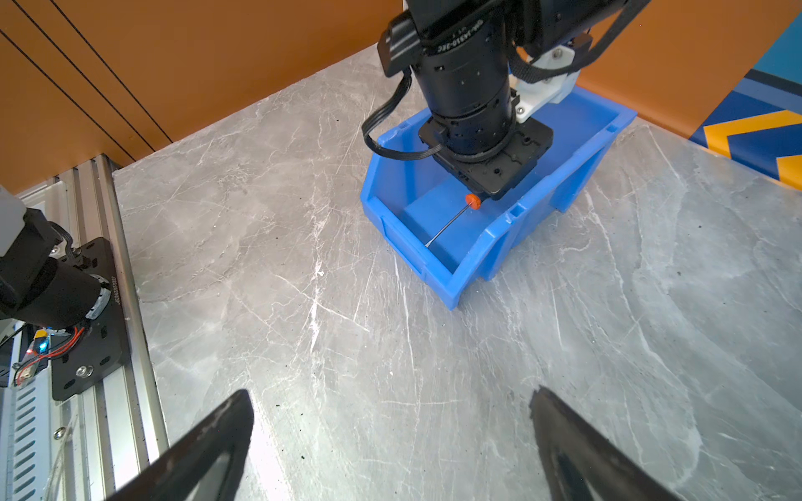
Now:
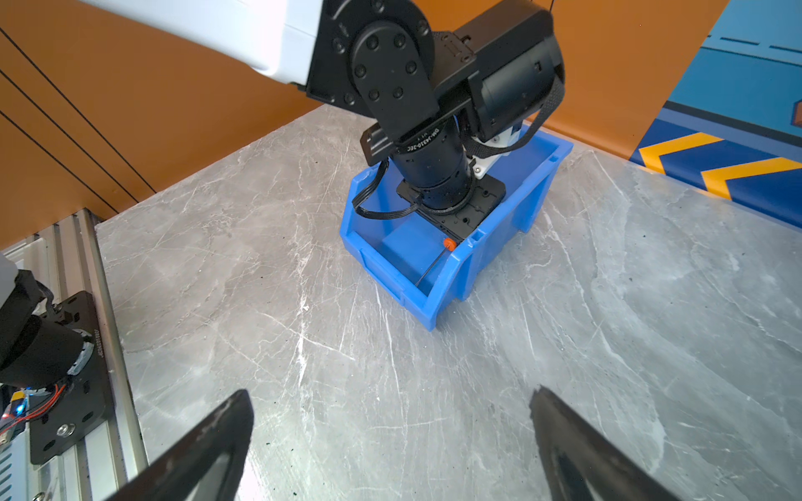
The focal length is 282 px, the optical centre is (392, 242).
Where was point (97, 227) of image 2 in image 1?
[114, 174]
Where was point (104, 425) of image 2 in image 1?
[121, 370]
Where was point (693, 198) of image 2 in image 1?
[763, 188]
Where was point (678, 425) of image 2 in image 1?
[718, 435]
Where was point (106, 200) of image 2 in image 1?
[123, 147]
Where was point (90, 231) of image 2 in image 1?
[108, 177]
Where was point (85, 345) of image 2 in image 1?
[103, 291]
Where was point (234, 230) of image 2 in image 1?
[249, 186]
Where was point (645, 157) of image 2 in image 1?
[710, 137]
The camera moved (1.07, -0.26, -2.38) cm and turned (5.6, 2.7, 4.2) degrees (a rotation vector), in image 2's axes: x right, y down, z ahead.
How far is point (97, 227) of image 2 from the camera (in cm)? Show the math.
In image 1: (114, 174)
Lens distortion: small
Without the rotation = (114, 174) rotated by (-5.6, -2.7, -4.2) degrees = (88, 221)
Disparity in x = 88 - 97 = -9 px, too small to triangulate
Depth ~ 48.6 cm
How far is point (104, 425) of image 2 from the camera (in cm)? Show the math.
In image 1: (121, 370)
Lens distortion: small, but non-square pixels can throw off triangulation
Depth ~ 29.8 cm
